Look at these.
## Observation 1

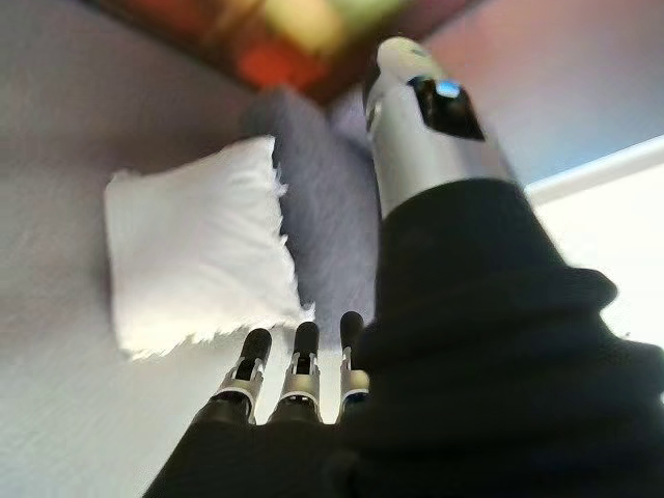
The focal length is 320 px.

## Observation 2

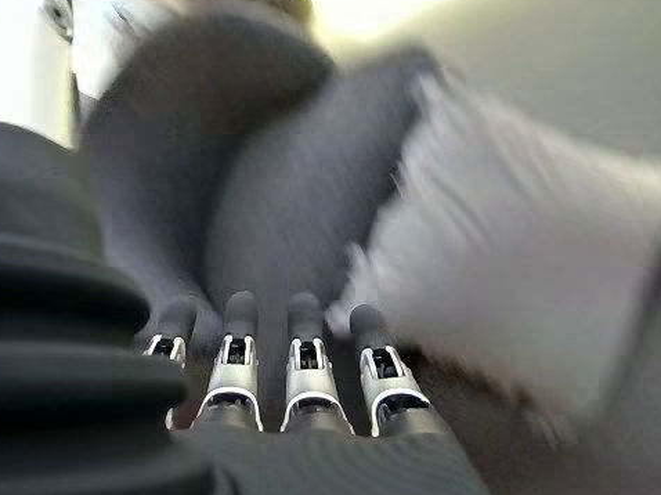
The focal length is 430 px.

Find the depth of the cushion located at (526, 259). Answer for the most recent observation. 56 centimeters.
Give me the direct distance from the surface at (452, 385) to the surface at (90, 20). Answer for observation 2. 231 centimeters.
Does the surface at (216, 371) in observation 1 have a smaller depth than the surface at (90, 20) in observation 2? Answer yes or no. Yes.
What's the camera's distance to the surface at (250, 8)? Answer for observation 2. 71 centimeters.
